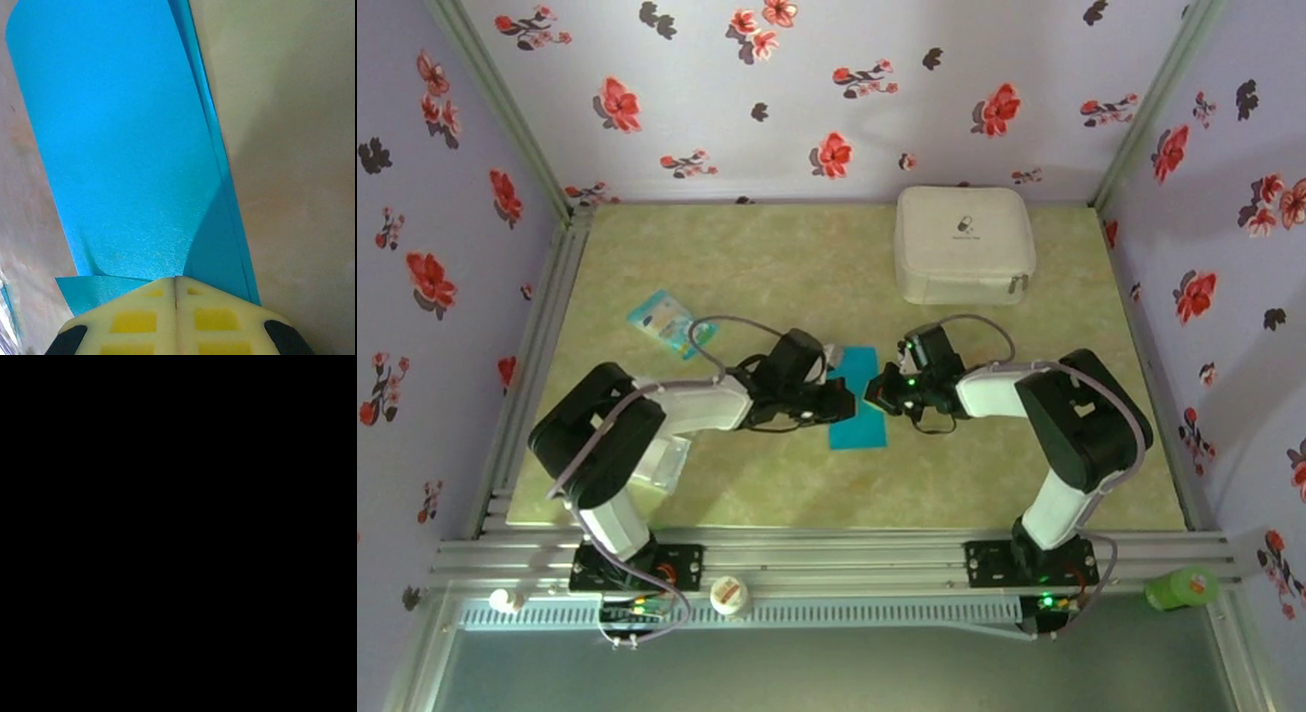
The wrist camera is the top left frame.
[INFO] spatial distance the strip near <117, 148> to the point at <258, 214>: 5 cm
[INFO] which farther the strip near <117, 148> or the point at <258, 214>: the strip near <117, 148>
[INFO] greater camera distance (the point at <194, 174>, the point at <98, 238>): the point at <98, 238>
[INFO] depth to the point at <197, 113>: 7 cm
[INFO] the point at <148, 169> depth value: 9 cm
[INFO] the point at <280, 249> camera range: 7 cm
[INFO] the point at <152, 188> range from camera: 9 cm
